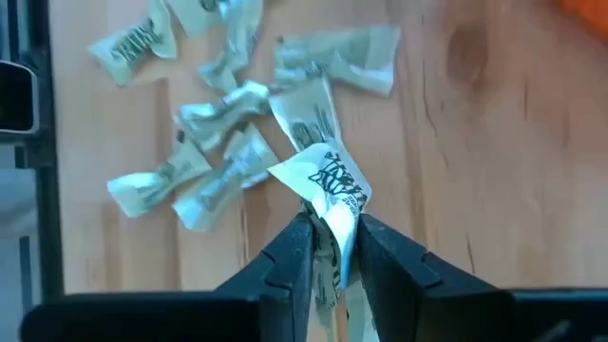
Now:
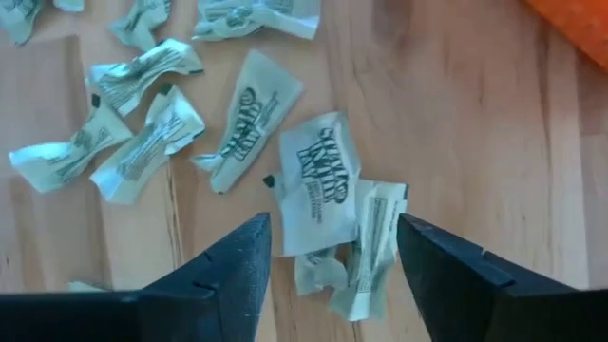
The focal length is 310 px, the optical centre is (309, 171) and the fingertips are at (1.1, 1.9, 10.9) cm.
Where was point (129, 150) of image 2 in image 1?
[208, 182]
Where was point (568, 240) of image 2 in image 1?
out of view
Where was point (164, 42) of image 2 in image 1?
[245, 84]
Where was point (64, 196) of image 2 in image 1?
[147, 221]
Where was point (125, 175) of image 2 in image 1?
[204, 205]
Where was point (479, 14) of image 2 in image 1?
[562, 57]
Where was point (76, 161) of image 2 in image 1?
[160, 189]
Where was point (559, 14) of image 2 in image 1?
out of view
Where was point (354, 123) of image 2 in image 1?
[426, 164]
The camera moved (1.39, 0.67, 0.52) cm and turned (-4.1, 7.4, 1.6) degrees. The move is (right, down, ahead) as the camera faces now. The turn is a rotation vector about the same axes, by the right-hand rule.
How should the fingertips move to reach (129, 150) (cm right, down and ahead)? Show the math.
Match in image 1: (208, 182)
Lens distortion: small
Without the rotation = (208, 182) rotated by (4.1, -7.4, -1.6) degrees = (162, 163)
Disparity in x = 162 - 129 = 33 px
Pixels from centre = 162 - 309 = -147 px
Depth = (focal length * move right - pixels from centre * move ahead) / disparity = (310 * 1.39 - (-147) * 0.52) / 33 = (430.9 - (-76.44)) / 33 = 507.34 / 33 = 15.4 cm
Right of the camera = (x - centre x) * depth / focal length = (129 - 309) * 15.4 / 310 = -8.9 cm
Down from the camera = (y - centre y) * depth / focal length = (150 - 171) * 15.4 / 310 = -1.0 cm
Offset = (right, down, depth) - fingertips = (-8.9, -1.0, 15.4) - (1.1, 1.9, 10.9) = (-10.0, -2.9, 4.5) cm
Between the fingers? no
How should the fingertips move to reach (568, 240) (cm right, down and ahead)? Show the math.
Match in image 1: out of view, so can't triangulate
Depth ~ 12.3 cm
Right of the camera = (x - centre x) * depth / focal length = (568 - 309) * 12.3 / 310 = 10.3 cm
Down from the camera = (y - centre y) * depth / focal length = (240 - 171) * 12.3 / 310 = 2.7 cm
Offset = (right, down, depth) - fingertips = (10.3, 2.7, 12.3) - (1.1, 1.9, 10.9) = (9.2, 0.8, 1.4) cm
Between the fingers? no
